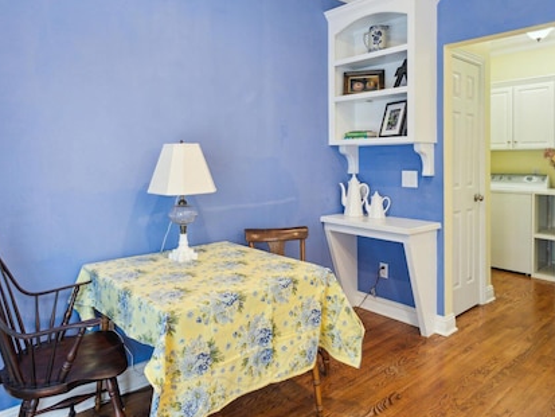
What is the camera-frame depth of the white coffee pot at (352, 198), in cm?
346.5
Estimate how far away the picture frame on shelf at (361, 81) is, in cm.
342.6
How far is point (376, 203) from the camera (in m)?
3.31
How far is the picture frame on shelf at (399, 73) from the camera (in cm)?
318.6
